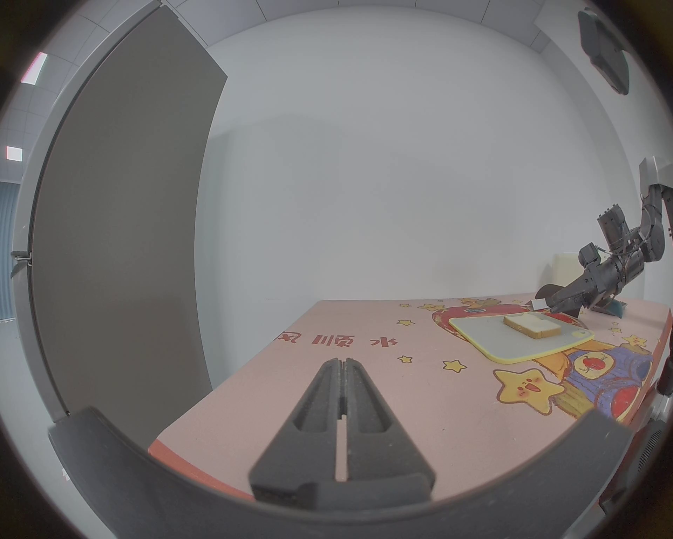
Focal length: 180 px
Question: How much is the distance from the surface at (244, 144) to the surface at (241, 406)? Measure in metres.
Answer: 0.763 metres

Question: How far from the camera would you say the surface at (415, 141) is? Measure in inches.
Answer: 20.0 inches

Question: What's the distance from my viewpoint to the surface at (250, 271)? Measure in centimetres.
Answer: 57.7 centimetres

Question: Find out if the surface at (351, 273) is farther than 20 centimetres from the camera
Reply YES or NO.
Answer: YES

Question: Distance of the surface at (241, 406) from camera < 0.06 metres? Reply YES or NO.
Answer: NO

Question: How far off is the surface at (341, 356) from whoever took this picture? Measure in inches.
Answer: 9.6 inches

